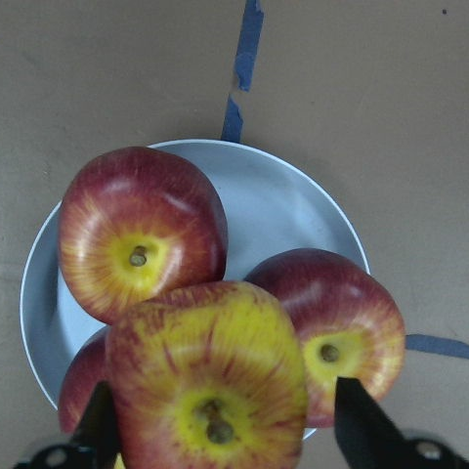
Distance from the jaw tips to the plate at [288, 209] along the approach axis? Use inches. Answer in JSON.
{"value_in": 3}
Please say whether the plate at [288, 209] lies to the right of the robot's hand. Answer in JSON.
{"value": true}
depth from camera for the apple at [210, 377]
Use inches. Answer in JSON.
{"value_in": 5}
